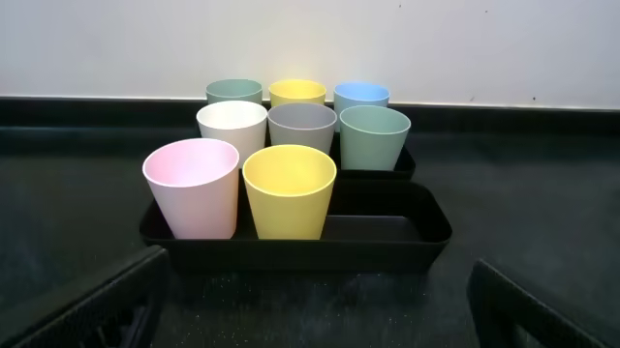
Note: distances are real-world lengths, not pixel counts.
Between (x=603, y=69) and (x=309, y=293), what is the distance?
58.4 centimetres

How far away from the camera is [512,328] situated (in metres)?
0.071

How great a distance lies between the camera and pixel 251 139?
1.116 ft

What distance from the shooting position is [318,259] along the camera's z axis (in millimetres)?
266

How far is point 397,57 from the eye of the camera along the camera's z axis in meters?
0.469

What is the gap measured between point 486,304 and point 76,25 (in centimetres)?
58.3

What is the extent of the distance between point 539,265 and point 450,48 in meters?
0.321

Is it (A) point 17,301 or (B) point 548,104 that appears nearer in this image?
(A) point 17,301

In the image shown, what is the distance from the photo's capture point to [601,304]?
0.256m

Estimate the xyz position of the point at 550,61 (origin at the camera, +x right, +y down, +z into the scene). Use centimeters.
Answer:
(38.2, -17.5, 47.9)

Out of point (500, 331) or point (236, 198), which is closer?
point (500, 331)

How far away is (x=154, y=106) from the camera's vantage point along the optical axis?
0.504m

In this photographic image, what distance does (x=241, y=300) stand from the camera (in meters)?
0.250

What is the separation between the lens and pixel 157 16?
44.0 centimetres

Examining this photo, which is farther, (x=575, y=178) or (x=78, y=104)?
(x=78, y=104)

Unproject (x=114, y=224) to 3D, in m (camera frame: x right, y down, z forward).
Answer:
(-0.194, 0.051, 0.321)

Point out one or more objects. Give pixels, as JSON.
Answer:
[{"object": "sage cup", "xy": [234, 91]}, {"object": "grey cup", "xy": [301, 126]}, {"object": "pink cup", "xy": [192, 184]}, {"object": "blue cup", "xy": [361, 94]}, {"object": "white cup", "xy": [232, 126]}, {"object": "back yellow cup", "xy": [297, 91]}]

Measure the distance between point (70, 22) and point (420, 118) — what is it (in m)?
0.549
